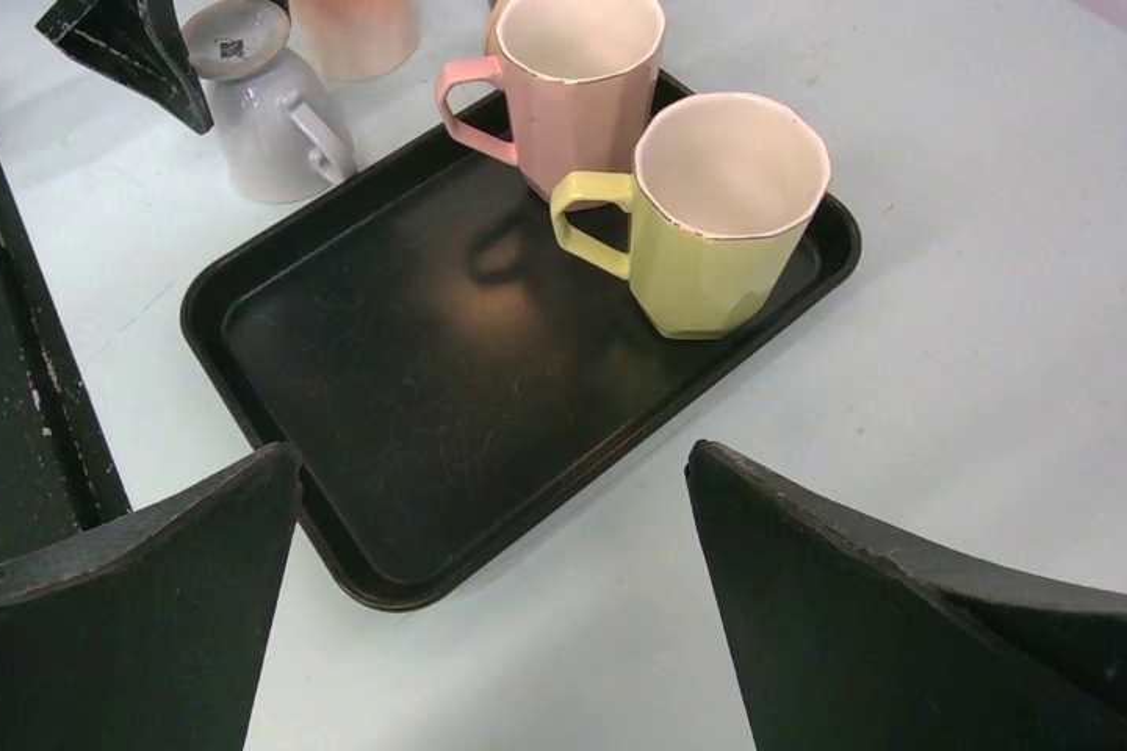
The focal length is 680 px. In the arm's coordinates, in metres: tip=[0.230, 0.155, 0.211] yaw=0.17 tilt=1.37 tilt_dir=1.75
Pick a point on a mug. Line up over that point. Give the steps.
Mug: at (722, 191)
Spot straight below the gripper: (521, 604)
Offset right in the image ≈ 0.102 m
Offset up in the image ≈ 0.174 m
Image right, in the arm's axes = (cos(yaw), sin(yaw)) = (cos(0.17), sin(0.17)) = (0.986, 0.169)
Image up, in the arm's axes = (-sin(yaw), cos(yaw)) = (-0.169, 0.986)
Move = offset right × image right + offset up × image up = 0.102 × (0.986, 0.169) + 0.174 × (-0.169, 0.986) = (0.071, 0.189) m
Target = tip + move = (0.230, 0.155) + (0.071, 0.189) = (0.301, 0.344) m
Length of the move = √(0.071² + 0.189²) = 0.202 m
Lined up before moving (within 0.02 m)? 0.202 ≥ 0.02, so no
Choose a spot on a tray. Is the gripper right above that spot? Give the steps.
Tray: at (414, 343)
Spot straight below the gripper: (521, 604)
Offset right in the image ≈ -0.059 m
Offset up in the image ≈ 0.145 m
Image right, in the arm's axes = (cos(yaw), sin(yaw)) = (cos(0.17), sin(0.17)) = (0.986, 0.169)
Image up, in the arm's axes = (-sin(yaw), cos(yaw)) = (-0.169, 0.986)
Move = offset right × image right + offset up × image up = -0.059 × (0.986, 0.169) + 0.145 × (-0.169, 0.986) = (-0.083, 0.133) m
Target = tip + move = (0.230, 0.155) + (-0.083, 0.133) = (0.147, 0.288) m
Length of the move = √((-0.083)² + 0.133²) = 0.157 m
Lined up (within 0.02 m)? 0.157 ≥ 0.02, so no
